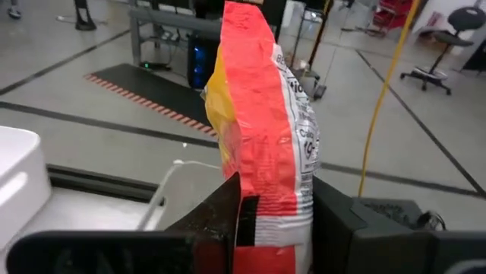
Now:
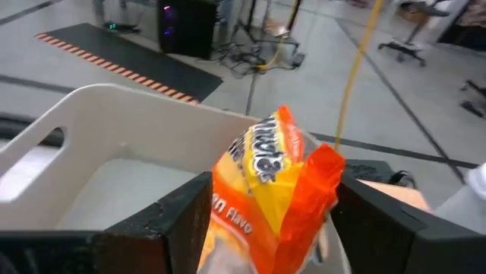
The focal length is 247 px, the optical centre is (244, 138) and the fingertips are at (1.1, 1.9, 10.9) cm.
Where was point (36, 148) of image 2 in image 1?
[130, 202]
